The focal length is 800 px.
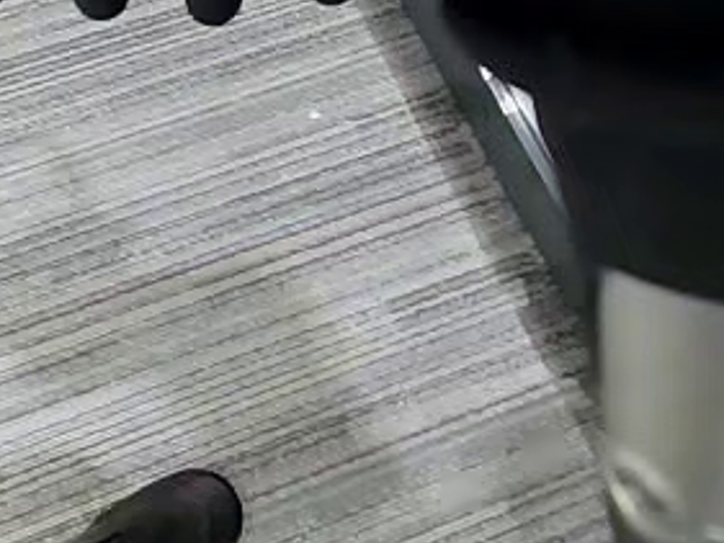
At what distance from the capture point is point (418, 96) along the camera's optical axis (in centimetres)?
70.2

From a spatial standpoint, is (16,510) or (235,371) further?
(235,371)

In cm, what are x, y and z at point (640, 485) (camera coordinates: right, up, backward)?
(4.6, -3.6, -15.4)

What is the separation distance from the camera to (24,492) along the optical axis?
0.537 meters

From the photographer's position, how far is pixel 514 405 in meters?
0.637

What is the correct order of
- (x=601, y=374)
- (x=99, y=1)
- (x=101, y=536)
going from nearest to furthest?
(x=601, y=374)
(x=99, y=1)
(x=101, y=536)

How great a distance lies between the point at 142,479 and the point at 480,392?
0.255 metres

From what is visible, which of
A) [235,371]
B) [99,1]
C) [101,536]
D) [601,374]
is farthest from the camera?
[235,371]

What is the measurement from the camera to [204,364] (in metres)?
0.590

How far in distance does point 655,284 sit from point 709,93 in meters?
0.035

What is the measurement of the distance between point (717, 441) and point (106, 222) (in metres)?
0.534

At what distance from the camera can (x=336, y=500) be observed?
0.586 metres

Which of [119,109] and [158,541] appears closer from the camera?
[158,541]

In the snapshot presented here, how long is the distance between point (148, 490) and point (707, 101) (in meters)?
0.528

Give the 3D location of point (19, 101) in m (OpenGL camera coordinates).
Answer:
(-0.283, 0.139, -0.616)

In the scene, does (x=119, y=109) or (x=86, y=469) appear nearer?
(x=86, y=469)

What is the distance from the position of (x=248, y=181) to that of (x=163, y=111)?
94 mm

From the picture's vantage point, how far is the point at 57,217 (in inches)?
23.43

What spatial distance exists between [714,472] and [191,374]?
48.2 centimetres

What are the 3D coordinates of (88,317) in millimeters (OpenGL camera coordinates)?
(-204, -36, -580)

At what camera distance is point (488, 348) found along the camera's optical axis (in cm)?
64.5

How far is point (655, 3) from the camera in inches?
3.17

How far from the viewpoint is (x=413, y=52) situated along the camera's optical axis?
2.341 feet
